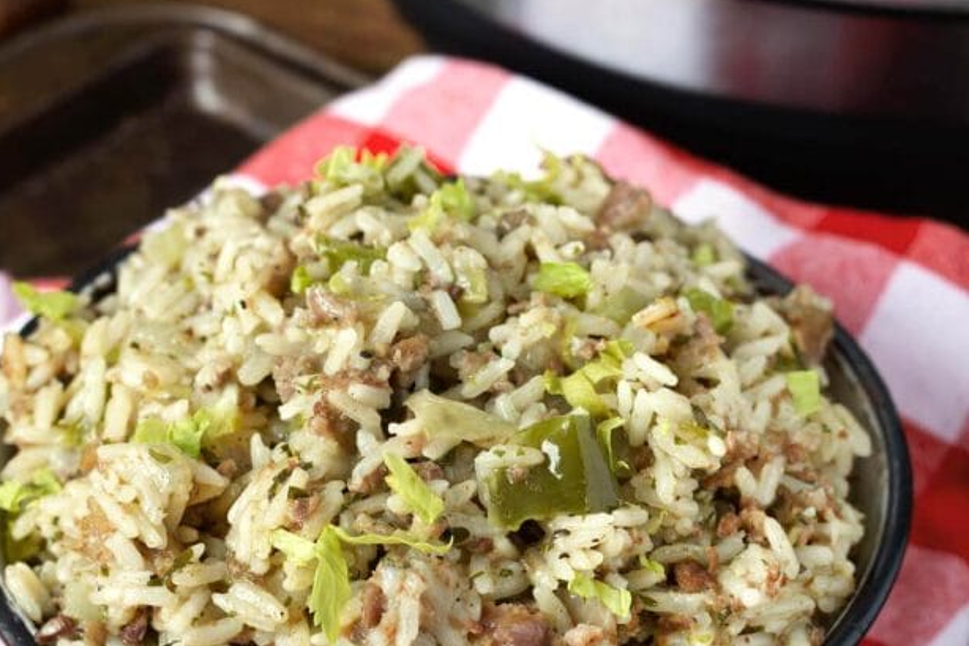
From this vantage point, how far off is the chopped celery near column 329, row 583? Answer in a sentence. In camera coordinates, the chopped celery near column 329, row 583 has a depth of 449 mm.
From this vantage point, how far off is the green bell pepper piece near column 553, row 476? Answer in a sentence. In camera coordinates, the green bell pepper piece near column 553, row 476 has a depth of 458 mm.
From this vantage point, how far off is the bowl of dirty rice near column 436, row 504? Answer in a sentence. In camera coordinates, the bowl of dirty rice near column 436, row 504 has a depth of 453 mm.
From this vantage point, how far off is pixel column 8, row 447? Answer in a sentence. In camera coordinates, pixel column 8, row 447 has a depth of 509 mm.
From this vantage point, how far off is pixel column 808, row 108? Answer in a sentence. In camera coordinates, pixel column 808, row 108 has a depth of 610 mm.
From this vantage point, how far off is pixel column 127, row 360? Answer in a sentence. In camera coordinates, pixel column 127, row 360 has a depth of 492 mm.
